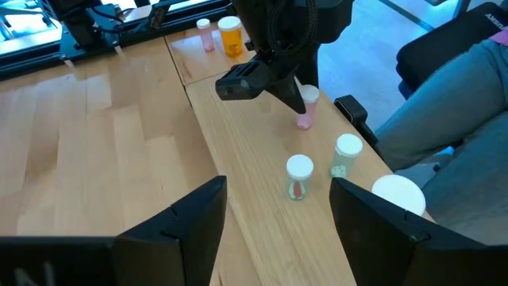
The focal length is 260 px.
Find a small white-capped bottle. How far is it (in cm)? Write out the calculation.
Pixel: (348, 146)
Edge pixels: (335, 153), (356, 158)
Size in the image = sqrt((356 - 335)**2 + (158 - 153)**2) = 22 px
Actual size ~ 2.2 cm
Depth = focal length * actual size / size in the image = 260 * 2.2 / 22 = 26.0 cm
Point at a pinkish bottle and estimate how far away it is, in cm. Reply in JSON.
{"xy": [203, 23], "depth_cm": 52.9}
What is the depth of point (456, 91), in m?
0.610
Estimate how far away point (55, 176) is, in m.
0.398
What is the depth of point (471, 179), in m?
0.593
